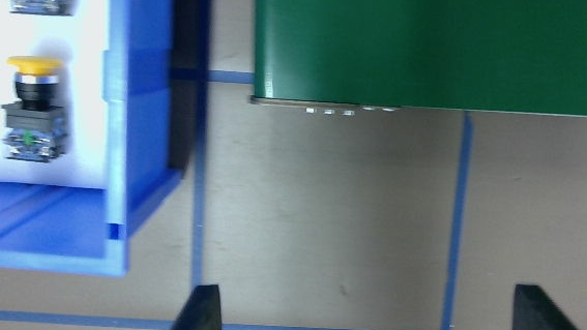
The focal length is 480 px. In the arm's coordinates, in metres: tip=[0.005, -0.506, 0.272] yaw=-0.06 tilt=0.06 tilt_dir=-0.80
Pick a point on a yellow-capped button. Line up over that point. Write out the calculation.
Yellow-capped button: pixel (31, 65)
Going straight down, the gripper lands at: (334, 141)
Gap right in the picture ≈ -0.236 m
Gap up in the picture ≈ 0.074 m
Picture right, in the arm's axes = (cos(yaw), sin(yaw)) = (cos(-0.06), sin(-0.06)) = (0.998, -0.060)
Picture up, in the arm's axes = (-sin(yaw), cos(yaw)) = (0.060, 0.998)
Move = gap right · picture right + gap up · picture up = -0.236 · (0.998, -0.060) + 0.074 · (0.060, 0.998) = (-0.231, 0.088) m
New position = tip + move = (0.005, -0.506) + (-0.231, 0.088) = (-0.226, -0.418) m
Distance to move = √((-0.231)² + 0.088²) = 0.247 m
Lined up to begin with (within 0.02 m)? 0.247 ≥ 0.02, so no
